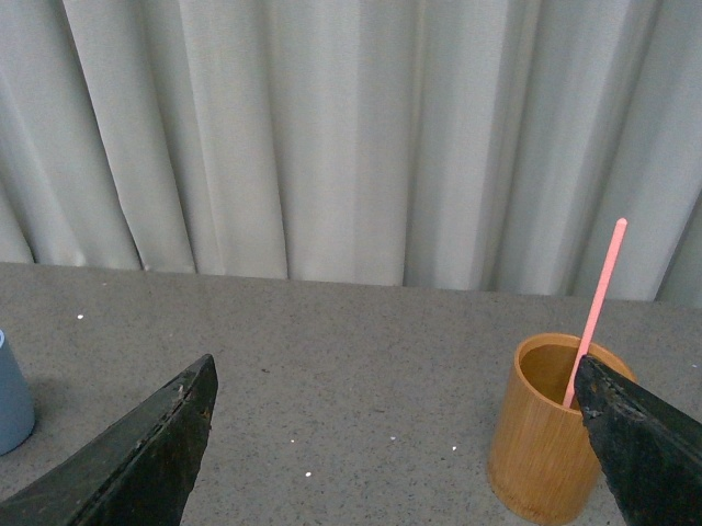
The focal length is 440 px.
To aim at the bamboo holder located at column 542, row 465, must I shift up or down in what my camera sees?
Answer: down
Relative to the hand, does the coral-pink chopstick located at column 610, row 260 fall on the left or right?
Answer: right
How do I reposition the tool tip sideways and up or down so it's aimed at the blue cup located at column 15, row 399? (in cm)
Answer: left: 31.4 / down: 23.0
Which direction and how far sideways to align the fingertips with the bamboo holder located at column 542, row 465? (in cm)
Answer: right: 12.7
8.5 cm forward along the gripper axis — would that still leave it short of the coral-pink chopstick located at column 610, row 260?
Answer: yep
From the tips of the fingers, how far forward along the approach axis is the blue cup located at column 15, row 399? (in cm)
Answer: 20.3
